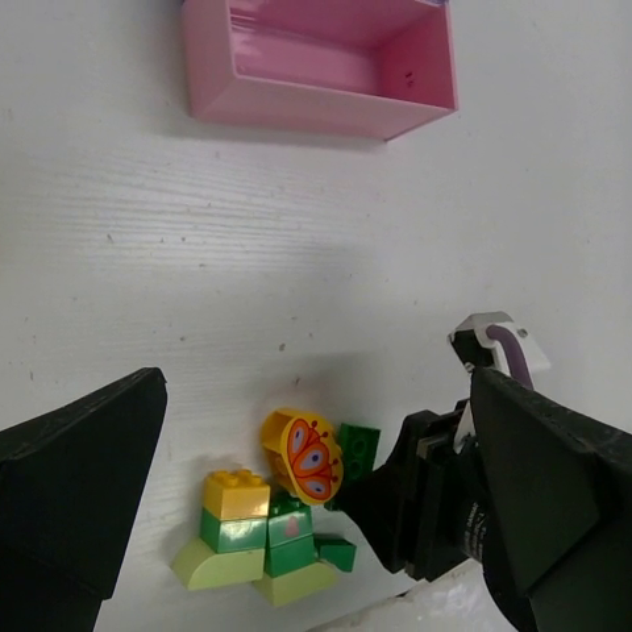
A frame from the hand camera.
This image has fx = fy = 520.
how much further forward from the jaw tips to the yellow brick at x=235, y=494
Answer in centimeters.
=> 3.4
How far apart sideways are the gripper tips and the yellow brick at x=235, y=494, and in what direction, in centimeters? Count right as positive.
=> -5.4
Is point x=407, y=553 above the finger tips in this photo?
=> Nope.
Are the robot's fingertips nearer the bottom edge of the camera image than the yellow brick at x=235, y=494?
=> Nope.
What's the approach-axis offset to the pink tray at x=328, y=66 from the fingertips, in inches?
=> 12.2
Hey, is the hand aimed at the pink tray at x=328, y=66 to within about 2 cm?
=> Nope.
